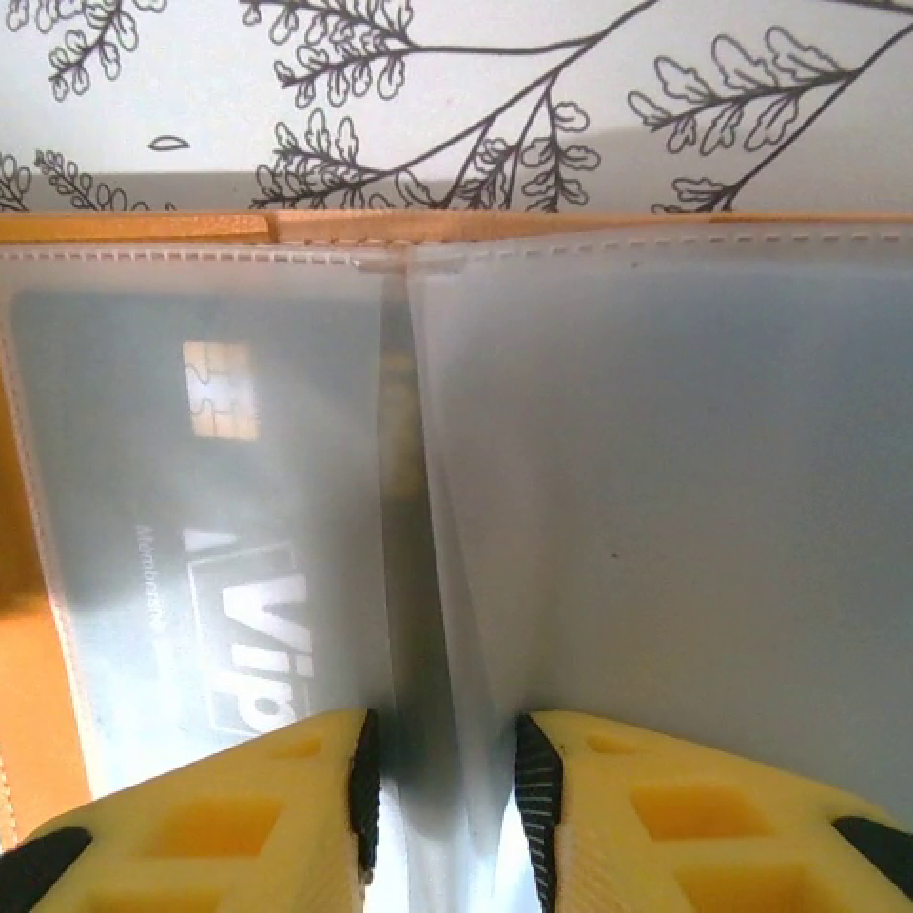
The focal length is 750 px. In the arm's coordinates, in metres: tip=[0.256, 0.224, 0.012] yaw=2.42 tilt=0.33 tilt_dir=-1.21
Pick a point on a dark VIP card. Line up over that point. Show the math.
Dark VIP card: at (204, 466)
Spot straight below the gripper: (461, 730)
Gap right in the image ≈ -0.032 m
Gap up in the image ≈ 0.033 m
Image right, in the arm's axes = (cos(yaw), sin(yaw)) = (cos(2.42), sin(2.42)) = (-0.751, 0.661)
Image up, in the arm's axes = (-sin(yaw), cos(yaw)) = (-0.661, -0.751)
Move = gap right * image right + gap up * image up = -0.032 * (-0.751, 0.661) + 0.033 * (-0.661, -0.751) = (0.002, -0.046) m
New position = tip + move = (0.256, 0.224) + (0.002, -0.046) = (0.258, 0.178) m
Distance to move = sqrt(0.002^2 + (-0.046)^2) = 0.046 m
Lined up already (within 0.02 m)? 0.046 >= 0.02, so no
